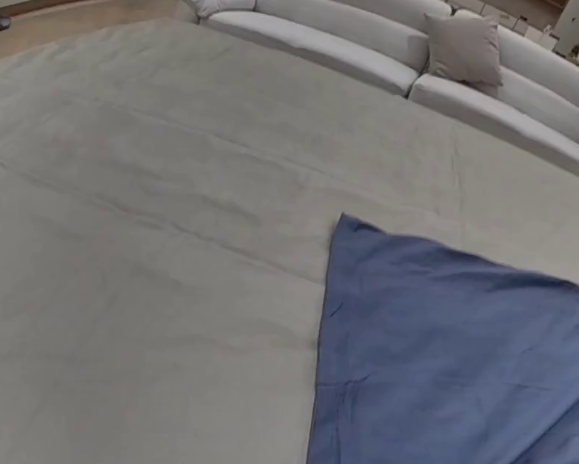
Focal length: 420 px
Q1. what depth is pixel (x=450, y=167) at
A rough figure will do. Answer in a sentence.
A1. Seen from the camera, pixel (x=450, y=167) lies at a depth of 69 centimeters.

Q2. What is the distance between pixel (x=78, y=263) and pixel (x=215, y=13), measured point to point? A rough figure will do. Answer in a sentence.
A2. A string stretched from pixel (x=78, y=263) to pixel (x=215, y=13) would measure 212 centimeters.

Q3. How much further away from here is pixel (x=215, y=13) than pixel (x=158, y=64)? A rough figure will do. Answer in a sentence.
A3. The distance from the camera to pixel (x=215, y=13) exceeds that to pixel (x=158, y=64) by 130 centimeters.

Q4. What's the camera depth reading for pixel (x=294, y=78)? A rough figure will do. Answer in a sentence.
A4. The range from the camera to pixel (x=294, y=78) is 90 centimeters.

Q5. How far are pixel (x=450, y=167) and pixel (x=147, y=302) from each other? A rough figure will do. Answer in a sentence.
A5. A straight line from pixel (x=450, y=167) to pixel (x=147, y=302) would be 56 centimeters long.

Q6. depth from camera for pixel (x=480, y=336)
A rough figure will do. Answer in a sentence.
A6. Pixel (x=480, y=336) sits 36 centimeters from the camera.

Q7. How far is pixel (x=294, y=78) from pixel (x=480, y=336)? A rough figure will do. Answer in a sentence.
A7. The straight-line distance between pixel (x=294, y=78) and pixel (x=480, y=336) is 71 centimeters.

